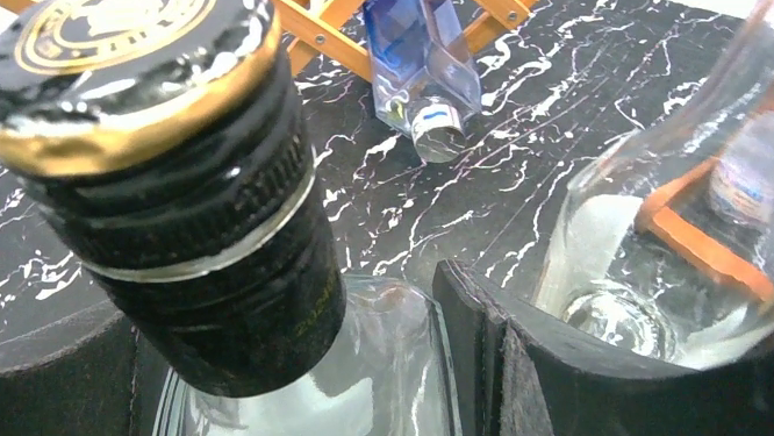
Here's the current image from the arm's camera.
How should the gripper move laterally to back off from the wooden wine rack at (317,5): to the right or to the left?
right
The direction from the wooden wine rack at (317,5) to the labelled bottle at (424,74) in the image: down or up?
down
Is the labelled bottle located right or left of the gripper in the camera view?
right
